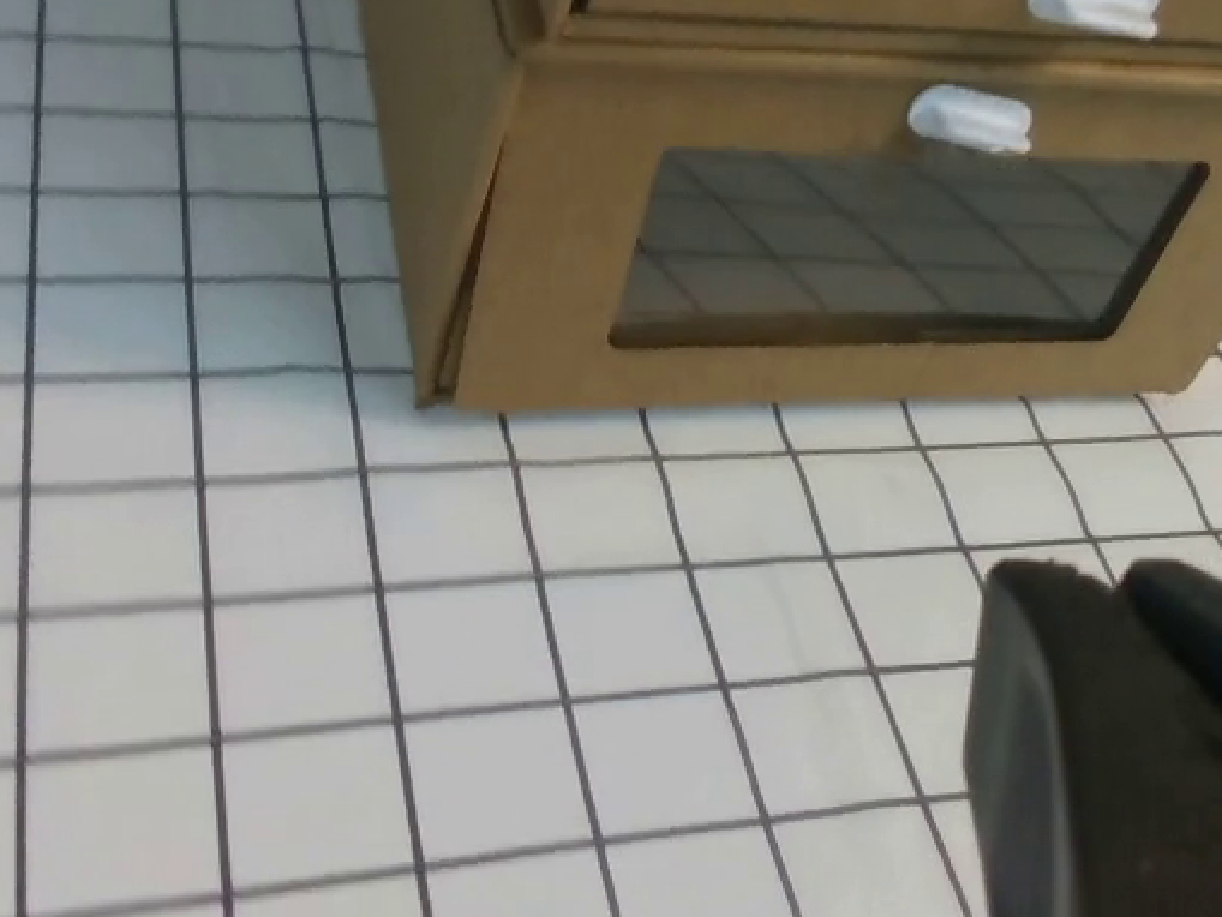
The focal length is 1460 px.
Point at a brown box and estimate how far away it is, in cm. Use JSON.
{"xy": [659, 222], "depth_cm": 39.1}
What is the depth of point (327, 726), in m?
0.357
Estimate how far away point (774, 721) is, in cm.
38.2
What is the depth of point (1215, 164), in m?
0.412
